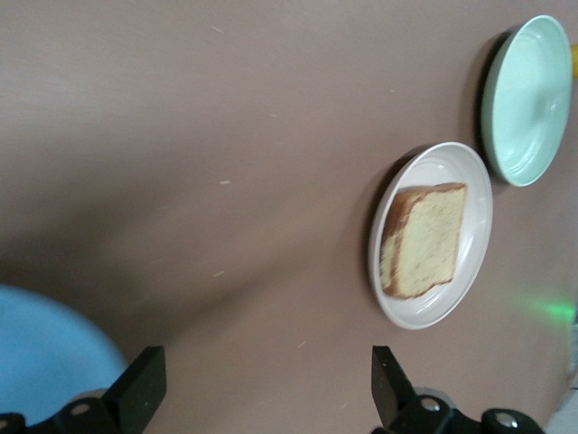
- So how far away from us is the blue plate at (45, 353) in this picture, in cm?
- Approximately 19.3 cm.
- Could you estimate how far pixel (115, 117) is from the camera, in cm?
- About 20.2 cm.
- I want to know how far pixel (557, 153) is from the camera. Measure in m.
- The camera is 0.558 m from pixel (557, 153).
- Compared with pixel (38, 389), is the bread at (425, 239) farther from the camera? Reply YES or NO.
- YES.
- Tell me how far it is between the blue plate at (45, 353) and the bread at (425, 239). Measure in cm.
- 31.2 cm
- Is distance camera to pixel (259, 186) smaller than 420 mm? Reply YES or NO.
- YES.
